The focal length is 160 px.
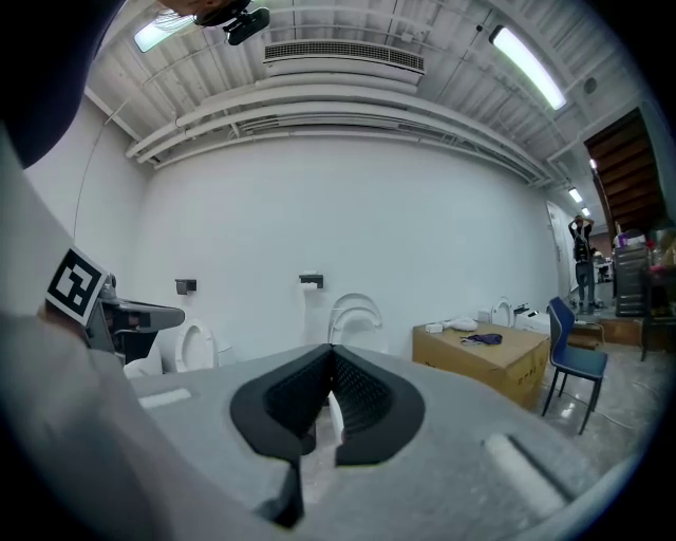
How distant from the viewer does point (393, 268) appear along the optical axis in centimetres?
123.9

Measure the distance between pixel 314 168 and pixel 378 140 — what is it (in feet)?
2.59

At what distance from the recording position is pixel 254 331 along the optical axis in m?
1.14

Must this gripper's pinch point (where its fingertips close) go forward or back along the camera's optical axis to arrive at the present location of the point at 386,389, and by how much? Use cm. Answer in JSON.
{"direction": "back", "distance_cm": 5.2}

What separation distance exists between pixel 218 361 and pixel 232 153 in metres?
1.90

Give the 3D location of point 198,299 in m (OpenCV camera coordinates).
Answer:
(-1.207, 0.269, 1.140)

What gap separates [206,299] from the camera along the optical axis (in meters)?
1.15

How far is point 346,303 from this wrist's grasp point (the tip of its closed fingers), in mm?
922

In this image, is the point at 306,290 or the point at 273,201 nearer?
the point at 306,290

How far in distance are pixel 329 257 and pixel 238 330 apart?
3.096 feet

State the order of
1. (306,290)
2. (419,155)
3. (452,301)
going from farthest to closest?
1. (419,155)
2. (452,301)
3. (306,290)

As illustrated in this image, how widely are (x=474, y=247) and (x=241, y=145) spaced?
2.65 metres

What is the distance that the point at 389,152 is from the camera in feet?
4.50

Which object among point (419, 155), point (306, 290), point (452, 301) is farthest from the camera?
point (419, 155)

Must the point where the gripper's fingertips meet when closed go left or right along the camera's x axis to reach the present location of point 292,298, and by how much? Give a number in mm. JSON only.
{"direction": "left", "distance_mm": 323}

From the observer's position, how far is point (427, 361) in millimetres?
938

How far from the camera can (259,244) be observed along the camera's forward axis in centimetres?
121.3

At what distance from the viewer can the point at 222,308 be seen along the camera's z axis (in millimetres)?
1145

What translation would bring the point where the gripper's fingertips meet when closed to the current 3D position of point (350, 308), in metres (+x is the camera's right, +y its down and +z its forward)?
(0.099, 0.195, 0.889)

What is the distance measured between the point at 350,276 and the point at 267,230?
2.484 feet

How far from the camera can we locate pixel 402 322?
1.20m

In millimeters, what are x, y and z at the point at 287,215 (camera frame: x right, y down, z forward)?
(-391, -443, 1248)

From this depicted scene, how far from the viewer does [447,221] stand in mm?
1314

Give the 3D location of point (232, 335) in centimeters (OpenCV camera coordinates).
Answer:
(-83.8, 54.4, 112.3)

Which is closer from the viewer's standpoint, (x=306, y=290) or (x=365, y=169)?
(x=306, y=290)

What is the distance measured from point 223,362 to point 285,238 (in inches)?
39.92
